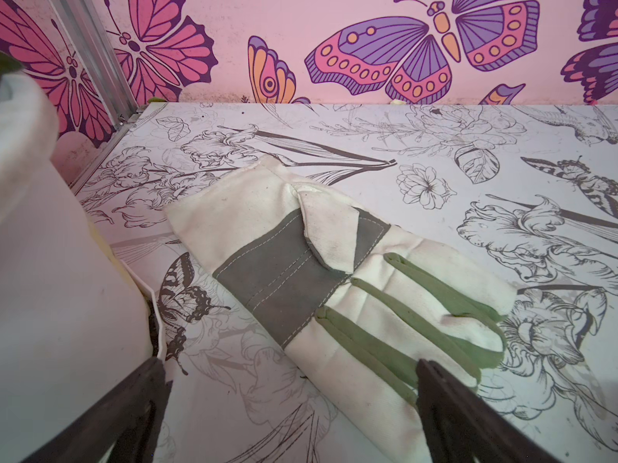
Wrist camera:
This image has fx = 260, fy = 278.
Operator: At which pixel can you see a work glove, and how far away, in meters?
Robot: column 295, row 248, 0.22 m
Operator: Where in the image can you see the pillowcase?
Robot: not visible
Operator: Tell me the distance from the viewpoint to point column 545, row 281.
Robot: about 0.21 m
